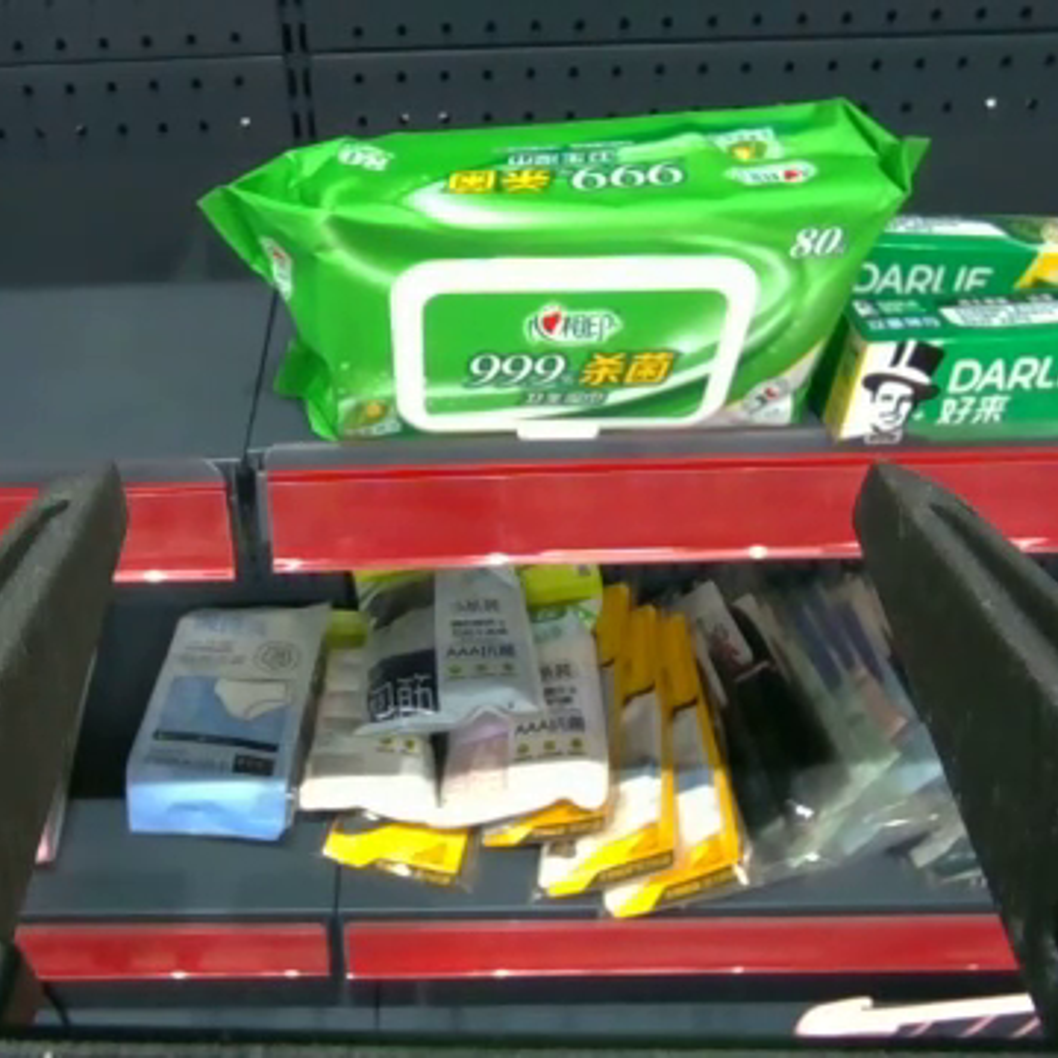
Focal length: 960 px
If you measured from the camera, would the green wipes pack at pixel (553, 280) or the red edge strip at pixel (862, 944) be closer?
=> the green wipes pack
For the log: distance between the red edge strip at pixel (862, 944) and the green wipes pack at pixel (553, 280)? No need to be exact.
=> 0.68 m
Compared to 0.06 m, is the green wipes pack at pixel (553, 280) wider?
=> yes
